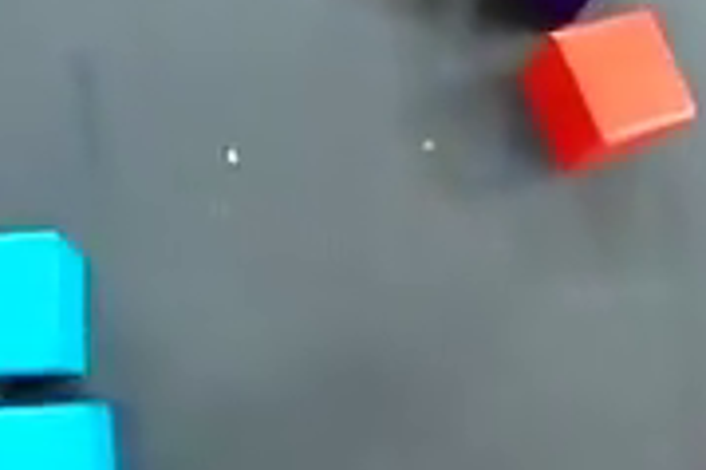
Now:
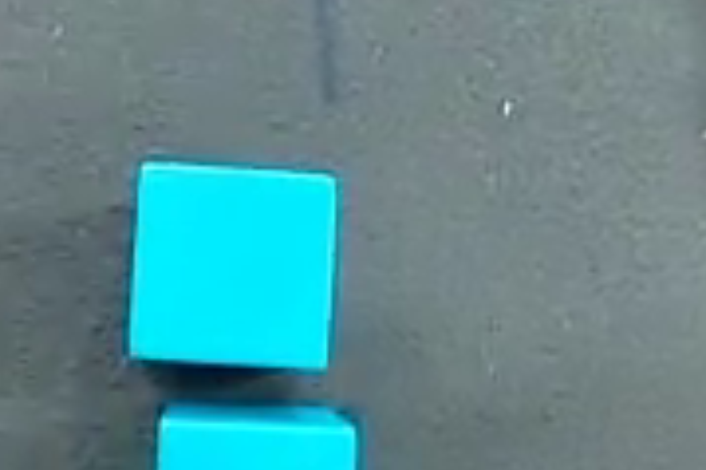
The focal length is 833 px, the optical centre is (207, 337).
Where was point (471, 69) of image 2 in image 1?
[208, 130]
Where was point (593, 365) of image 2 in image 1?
[333, 350]
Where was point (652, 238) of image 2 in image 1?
[381, 240]
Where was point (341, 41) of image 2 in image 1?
[104, 127]
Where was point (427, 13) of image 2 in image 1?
[171, 93]
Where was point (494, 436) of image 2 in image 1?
[251, 415]
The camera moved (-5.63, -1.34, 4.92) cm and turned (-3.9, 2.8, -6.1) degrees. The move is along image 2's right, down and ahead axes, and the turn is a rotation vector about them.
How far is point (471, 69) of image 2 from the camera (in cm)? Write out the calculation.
In image 1: (208, 130)
Lens distortion: too large to triangulate
Depth by eye: about 15.5 cm
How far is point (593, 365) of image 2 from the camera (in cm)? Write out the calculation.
In image 1: (333, 350)
Lens distortion: too large to triangulate
Depth by eye: about 15.4 cm
